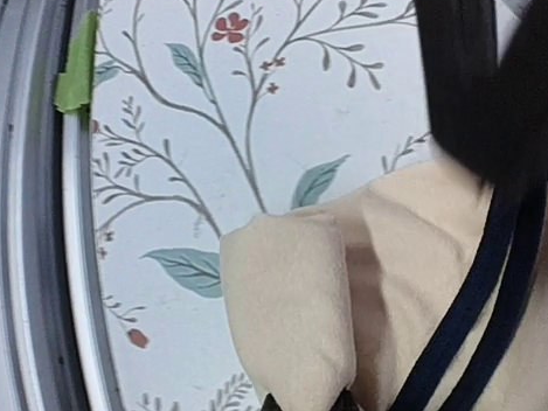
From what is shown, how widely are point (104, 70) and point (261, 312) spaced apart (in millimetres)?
131

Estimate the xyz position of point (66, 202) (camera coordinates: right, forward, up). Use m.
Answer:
(-0.098, 0.171, 0.001)

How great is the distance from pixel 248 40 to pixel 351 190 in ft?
0.236

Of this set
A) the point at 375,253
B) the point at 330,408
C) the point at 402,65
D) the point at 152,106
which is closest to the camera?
the point at 330,408

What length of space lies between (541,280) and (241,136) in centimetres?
10.5

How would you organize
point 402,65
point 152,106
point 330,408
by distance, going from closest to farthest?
point 330,408
point 402,65
point 152,106

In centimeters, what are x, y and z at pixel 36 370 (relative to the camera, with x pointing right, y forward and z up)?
(-9.9, 13.6, -6.8)

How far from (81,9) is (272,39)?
0.139m

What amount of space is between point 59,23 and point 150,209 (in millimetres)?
149

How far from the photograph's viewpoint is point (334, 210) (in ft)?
0.377

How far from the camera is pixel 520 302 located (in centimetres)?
8.9

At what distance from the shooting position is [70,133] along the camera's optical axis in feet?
0.591

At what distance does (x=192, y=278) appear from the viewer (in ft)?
0.419

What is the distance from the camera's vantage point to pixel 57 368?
0.147 m

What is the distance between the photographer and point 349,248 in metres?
0.107

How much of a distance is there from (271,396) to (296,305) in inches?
0.90

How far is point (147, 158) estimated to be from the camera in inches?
5.62

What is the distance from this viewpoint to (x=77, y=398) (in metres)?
0.148

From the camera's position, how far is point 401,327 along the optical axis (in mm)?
99

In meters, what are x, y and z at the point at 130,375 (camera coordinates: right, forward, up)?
(-0.051, 0.125, -0.059)

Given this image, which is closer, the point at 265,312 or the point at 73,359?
the point at 265,312

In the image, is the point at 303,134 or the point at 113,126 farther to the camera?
the point at 113,126

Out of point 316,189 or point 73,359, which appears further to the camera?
point 73,359
